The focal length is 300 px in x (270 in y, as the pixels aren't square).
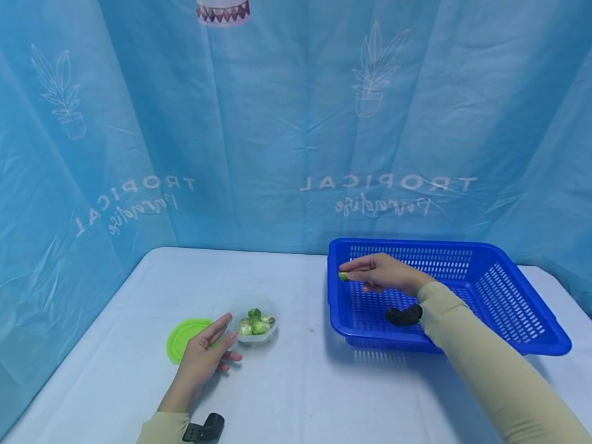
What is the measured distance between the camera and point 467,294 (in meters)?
0.691

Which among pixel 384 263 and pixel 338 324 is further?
pixel 384 263

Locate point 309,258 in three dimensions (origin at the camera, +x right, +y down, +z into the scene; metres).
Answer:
(0.034, 0.110, 0.812)

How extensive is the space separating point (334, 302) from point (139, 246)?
55.2 cm

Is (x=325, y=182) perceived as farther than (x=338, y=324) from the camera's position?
Yes

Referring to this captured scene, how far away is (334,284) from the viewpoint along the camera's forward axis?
58.0cm

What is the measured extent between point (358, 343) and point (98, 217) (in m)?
0.600

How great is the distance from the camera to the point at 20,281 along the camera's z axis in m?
0.408

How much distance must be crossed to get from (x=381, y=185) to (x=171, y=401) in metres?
0.616

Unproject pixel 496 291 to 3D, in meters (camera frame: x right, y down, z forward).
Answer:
(0.391, 0.152, 0.631)

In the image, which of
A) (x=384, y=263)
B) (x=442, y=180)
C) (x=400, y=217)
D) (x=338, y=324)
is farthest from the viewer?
(x=400, y=217)

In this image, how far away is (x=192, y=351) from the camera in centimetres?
49.3

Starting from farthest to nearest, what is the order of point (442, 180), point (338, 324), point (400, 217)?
point (400, 217), point (442, 180), point (338, 324)

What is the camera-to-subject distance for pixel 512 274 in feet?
1.992

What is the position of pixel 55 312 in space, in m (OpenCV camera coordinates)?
(-0.429, 0.181, 0.494)

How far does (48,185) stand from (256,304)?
1.563ft

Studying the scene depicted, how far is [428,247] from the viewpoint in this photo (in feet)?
2.331

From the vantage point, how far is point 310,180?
0.696 meters

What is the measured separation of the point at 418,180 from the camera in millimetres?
686

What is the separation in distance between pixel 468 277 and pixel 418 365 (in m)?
0.261

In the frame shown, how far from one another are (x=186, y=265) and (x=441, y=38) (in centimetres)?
76.8

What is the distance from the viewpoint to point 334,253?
652mm
